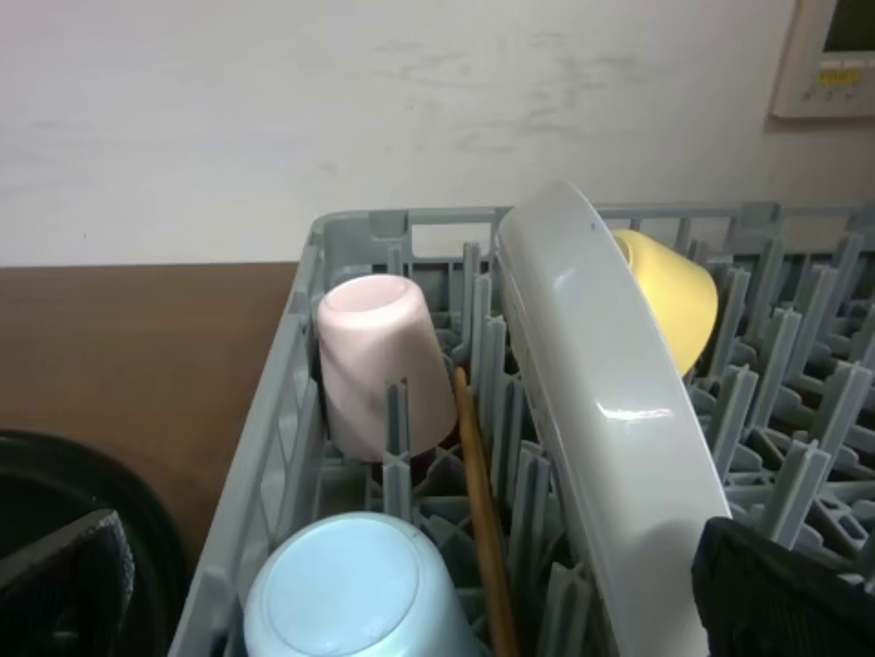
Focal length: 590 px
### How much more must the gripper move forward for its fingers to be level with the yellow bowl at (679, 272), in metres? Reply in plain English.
Looking down the gripper's axis, the fingertips are behind the yellow bowl at (679, 272) by 0.186 metres.

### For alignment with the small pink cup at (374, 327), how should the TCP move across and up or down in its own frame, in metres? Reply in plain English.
To line the gripper up with the small pink cup at (374, 327) in its own frame, it should move 0.018 metres to the left and 0.052 metres down.

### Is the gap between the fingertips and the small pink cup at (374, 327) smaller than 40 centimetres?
Yes

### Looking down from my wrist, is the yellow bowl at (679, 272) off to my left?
No

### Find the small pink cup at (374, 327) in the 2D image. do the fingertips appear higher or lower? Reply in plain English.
In the 2D image, the fingertips appear lower than the small pink cup at (374, 327).

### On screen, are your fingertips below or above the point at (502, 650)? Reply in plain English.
In the picture, the fingertips are above the point at (502, 650).

